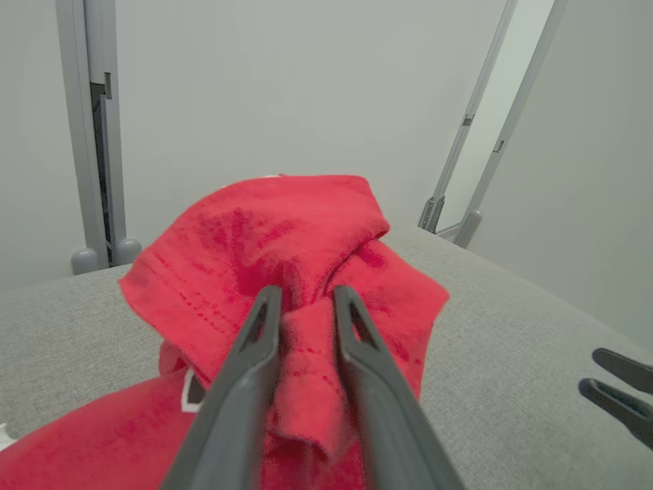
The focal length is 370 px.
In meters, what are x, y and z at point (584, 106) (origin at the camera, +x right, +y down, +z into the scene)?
(0.580, -0.313, 0.830)

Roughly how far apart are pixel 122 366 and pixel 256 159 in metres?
0.516

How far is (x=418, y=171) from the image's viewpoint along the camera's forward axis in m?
1.119

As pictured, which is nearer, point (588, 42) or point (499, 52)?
point (588, 42)

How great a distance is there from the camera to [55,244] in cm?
51.5

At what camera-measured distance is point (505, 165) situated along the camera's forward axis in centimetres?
103.7

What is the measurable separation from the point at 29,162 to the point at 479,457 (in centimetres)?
57.7

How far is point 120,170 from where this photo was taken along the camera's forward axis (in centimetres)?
53.3

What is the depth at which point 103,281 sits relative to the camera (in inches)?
12.22

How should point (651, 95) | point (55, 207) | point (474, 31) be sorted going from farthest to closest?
point (474, 31) → point (651, 95) → point (55, 207)

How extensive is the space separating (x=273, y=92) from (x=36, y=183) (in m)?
0.391

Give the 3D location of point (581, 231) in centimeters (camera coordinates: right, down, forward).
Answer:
(62.1, -3.3, 90.7)

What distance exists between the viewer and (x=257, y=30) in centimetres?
56.9

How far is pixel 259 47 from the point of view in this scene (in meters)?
0.584

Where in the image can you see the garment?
(285, 230)

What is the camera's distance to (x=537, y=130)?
0.923 m

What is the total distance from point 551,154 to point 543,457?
861mm

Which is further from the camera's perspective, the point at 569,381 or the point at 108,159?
the point at 108,159
